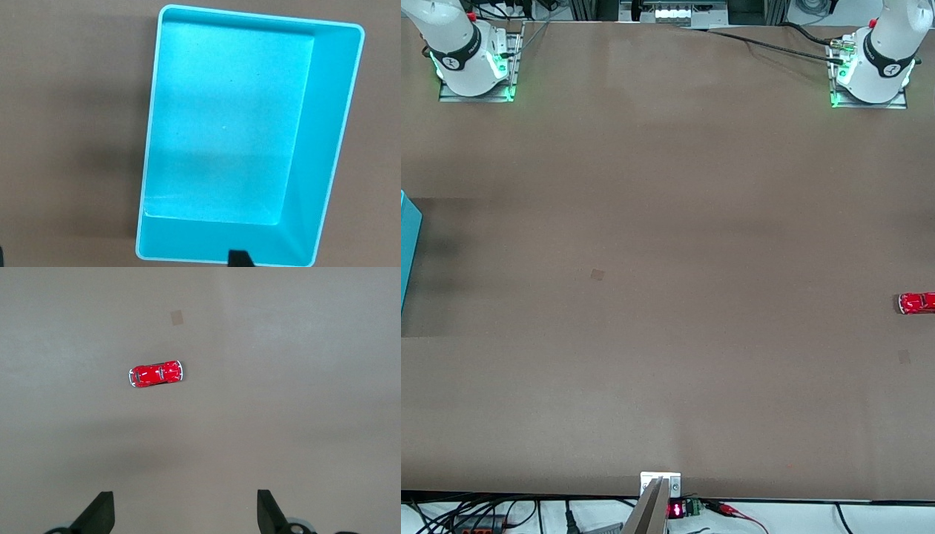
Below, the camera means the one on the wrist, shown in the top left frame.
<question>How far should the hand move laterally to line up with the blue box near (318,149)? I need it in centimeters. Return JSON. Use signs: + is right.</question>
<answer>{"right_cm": 24.7}</answer>
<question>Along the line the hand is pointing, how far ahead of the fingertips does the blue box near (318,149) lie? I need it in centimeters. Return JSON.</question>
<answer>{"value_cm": 34.1}</answer>
